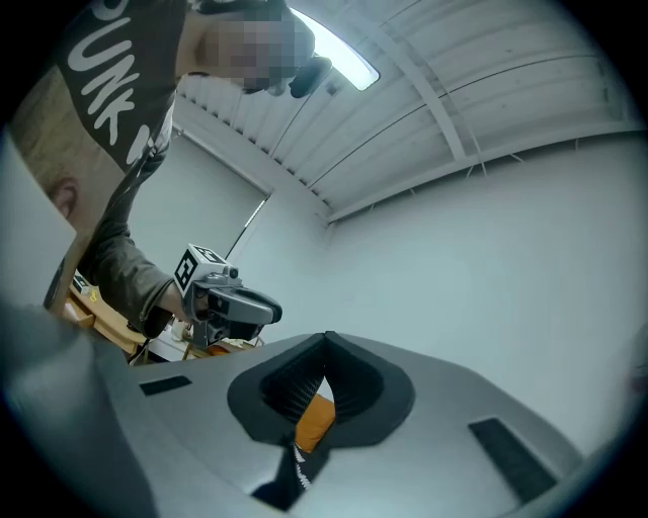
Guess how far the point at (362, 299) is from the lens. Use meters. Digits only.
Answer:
1.32
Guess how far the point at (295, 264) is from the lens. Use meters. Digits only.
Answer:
2.06
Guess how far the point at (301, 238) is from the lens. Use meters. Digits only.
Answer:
2.16
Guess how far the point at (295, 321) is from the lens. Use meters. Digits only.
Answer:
1.94
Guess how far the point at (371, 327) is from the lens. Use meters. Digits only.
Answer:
1.11
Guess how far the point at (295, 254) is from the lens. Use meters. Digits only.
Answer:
2.08
